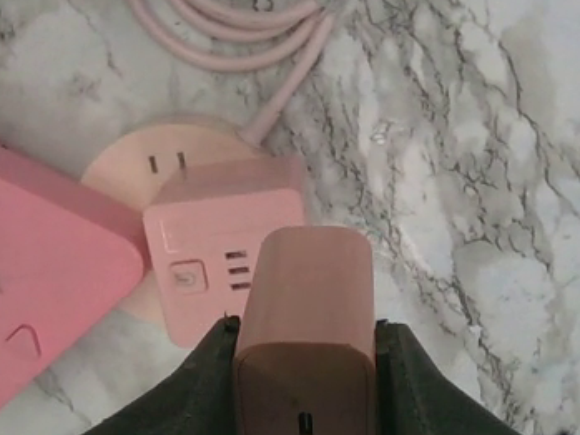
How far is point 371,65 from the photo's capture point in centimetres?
31.1

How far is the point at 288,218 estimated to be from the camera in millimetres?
242

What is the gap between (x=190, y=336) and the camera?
0.256 metres

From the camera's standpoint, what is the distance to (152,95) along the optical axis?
0.318m

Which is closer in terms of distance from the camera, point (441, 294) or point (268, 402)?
point (268, 402)

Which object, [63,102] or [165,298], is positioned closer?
[165,298]

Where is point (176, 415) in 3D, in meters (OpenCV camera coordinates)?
(-0.016, 0.028, 0.092)

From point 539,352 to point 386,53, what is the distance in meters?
0.187

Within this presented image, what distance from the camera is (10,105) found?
1.051 ft

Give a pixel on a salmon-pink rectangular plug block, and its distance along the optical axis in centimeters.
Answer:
[306, 395], 11.9 centimeters

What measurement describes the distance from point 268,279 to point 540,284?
249 millimetres

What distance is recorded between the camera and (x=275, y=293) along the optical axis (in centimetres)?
13.2

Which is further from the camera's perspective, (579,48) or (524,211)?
(524,211)

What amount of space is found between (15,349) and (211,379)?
0.712 ft

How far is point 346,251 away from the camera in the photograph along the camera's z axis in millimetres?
145

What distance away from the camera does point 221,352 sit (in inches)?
4.77

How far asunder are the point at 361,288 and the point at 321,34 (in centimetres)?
18.9

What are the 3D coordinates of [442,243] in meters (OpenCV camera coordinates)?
(0.081, 0.014, 0.337)
